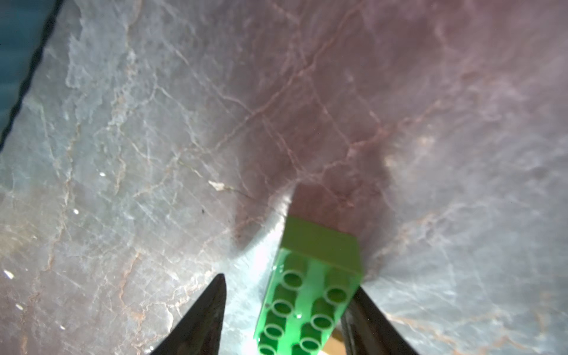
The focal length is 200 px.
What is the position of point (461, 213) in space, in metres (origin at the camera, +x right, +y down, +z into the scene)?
(0.067, 0.014, 0.074)

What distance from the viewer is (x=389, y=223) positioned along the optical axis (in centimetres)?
8.1

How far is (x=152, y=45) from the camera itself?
0.232 ft

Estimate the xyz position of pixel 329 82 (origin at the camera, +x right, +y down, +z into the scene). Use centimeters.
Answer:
(1.6, -2.8, 6.5)

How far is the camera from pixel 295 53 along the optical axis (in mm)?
64

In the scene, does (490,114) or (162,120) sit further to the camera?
(162,120)

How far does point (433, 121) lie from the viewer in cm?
6.4

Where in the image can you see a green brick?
(310,295)

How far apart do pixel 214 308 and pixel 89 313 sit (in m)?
0.164

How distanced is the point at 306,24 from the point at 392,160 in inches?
1.99

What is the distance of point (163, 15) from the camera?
0.218 feet

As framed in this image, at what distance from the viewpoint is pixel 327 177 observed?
0.256ft

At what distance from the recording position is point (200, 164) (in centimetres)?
8.7

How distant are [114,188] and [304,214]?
0.321 ft

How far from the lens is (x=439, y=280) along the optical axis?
3.42 inches

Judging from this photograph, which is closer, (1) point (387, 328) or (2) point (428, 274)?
(1) point (387, 328)

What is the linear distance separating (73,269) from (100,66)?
0.143 meters
